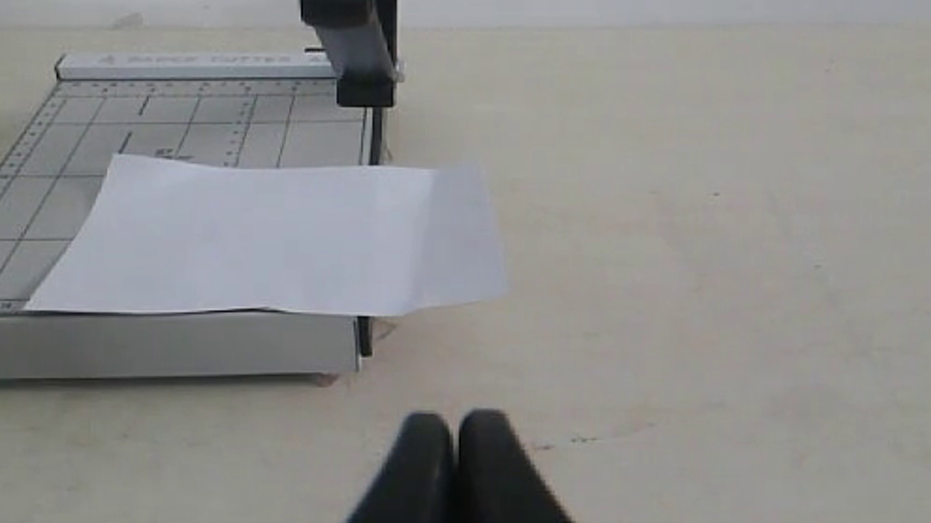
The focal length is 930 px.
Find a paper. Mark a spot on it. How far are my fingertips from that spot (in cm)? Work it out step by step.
Where the fingertips would meet: pixel (455, 481), depth ≈ 12.1 cm
Paper: pixel (177, 236), depth ≈ 40.0 cm
Ahead = object depth - fingertip depth = 40.0 - 12.1 = 27.9 cm
Right of the fingertips ≈ -11.9 cm
Down from the fingertips ≈ -2.6 cm
Straight-line distance = sqrt(ahead^2 + right^2 + down^2) = sqrt(27.9^2 + (-11.9)^2 + (-2.6)^2) = 30.4 cm
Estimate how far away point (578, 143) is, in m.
0.54
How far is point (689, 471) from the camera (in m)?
0.35
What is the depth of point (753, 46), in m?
0.64
